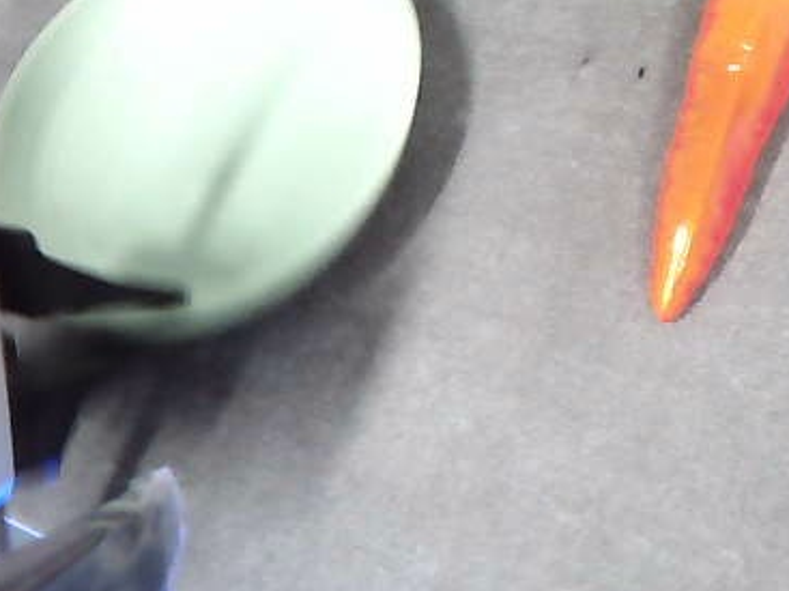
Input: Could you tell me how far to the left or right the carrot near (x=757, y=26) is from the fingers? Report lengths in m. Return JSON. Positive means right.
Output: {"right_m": 0.083}
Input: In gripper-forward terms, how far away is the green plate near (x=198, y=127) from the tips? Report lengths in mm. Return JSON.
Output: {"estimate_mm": 325}
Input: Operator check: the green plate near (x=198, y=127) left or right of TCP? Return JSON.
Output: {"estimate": "left"}
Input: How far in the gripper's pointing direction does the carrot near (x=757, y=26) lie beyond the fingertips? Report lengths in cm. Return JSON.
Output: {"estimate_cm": 23.5}
